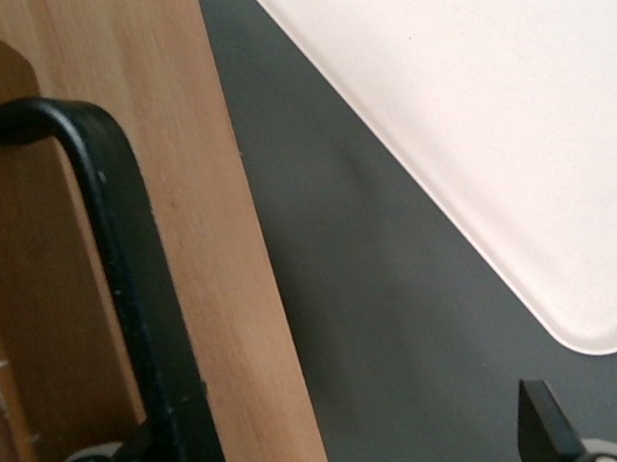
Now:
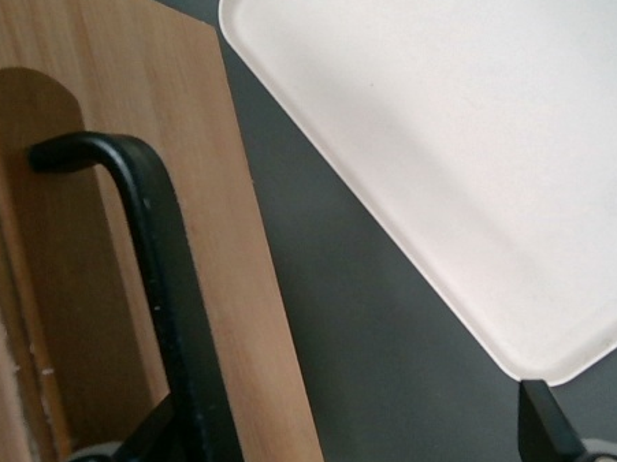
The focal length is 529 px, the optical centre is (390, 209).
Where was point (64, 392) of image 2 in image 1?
moved
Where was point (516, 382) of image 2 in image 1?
[566, 350]
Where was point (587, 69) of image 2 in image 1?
out of view
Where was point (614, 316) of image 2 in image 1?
out of view
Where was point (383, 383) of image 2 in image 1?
[424, 354]
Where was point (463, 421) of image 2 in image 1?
[509, 392]
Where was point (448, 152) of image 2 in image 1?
[493, 108]
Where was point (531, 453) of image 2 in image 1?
on the gripper
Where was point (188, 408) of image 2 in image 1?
on the gripper
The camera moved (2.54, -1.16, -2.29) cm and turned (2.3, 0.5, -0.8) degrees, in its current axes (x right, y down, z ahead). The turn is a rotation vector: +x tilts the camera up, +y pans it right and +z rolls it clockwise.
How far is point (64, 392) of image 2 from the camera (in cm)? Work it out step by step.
In image 1: it moved, so can't triangulate
Estimated depth ≈ 12.8 cm
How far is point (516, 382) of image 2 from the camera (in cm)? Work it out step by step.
In image 1: (566, 350)
Lens distortion: small
Corrected for the turn = (566, 350) rotated by (-2.3, -0.5, 0.8) degrees = (561, 375)
Shift in x = 561 - 516 = 45 px
Pixels from centre = 561 - 390 = 171 px
Depth = (focal length * move right - pixels from centre * move ahead) / shift = (529 * 2.54 - 171 * (-2.29)) / 45 = (1343.66 - (-391.59)) / 45 = 1735.25 / 45 = 38.6 cm
